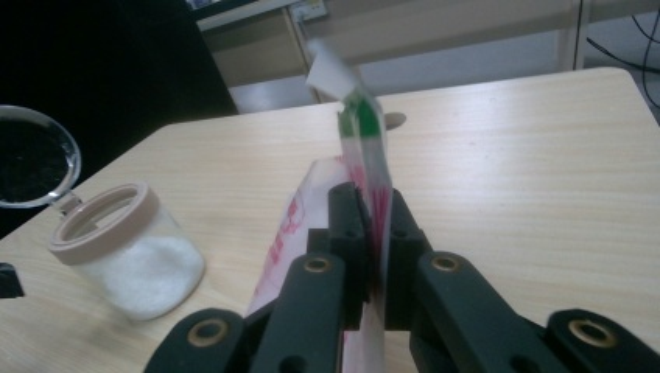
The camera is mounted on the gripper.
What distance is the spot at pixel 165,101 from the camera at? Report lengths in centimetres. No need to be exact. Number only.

122

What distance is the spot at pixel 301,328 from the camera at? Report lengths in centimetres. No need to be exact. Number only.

5

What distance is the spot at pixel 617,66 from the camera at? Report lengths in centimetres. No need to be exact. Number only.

154

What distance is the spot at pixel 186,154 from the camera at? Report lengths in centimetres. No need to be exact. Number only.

56

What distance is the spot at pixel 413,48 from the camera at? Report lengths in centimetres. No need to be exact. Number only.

158

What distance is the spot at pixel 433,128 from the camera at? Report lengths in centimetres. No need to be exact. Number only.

39

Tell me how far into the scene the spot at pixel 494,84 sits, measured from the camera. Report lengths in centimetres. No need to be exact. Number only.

42

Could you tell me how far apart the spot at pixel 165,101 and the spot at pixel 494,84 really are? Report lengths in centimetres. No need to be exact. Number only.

114

